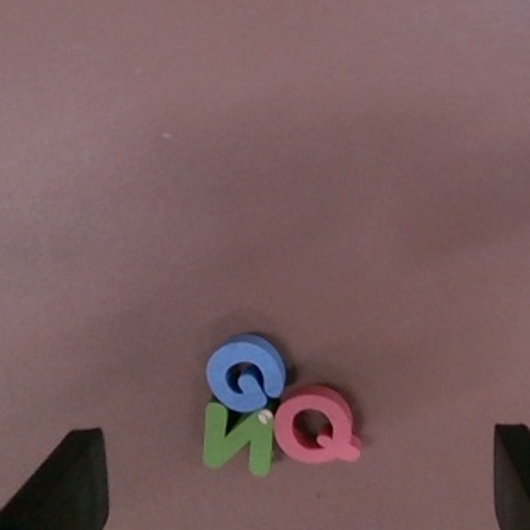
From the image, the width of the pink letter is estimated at 1.3 inches.
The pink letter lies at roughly 10.8 inches from the camera.
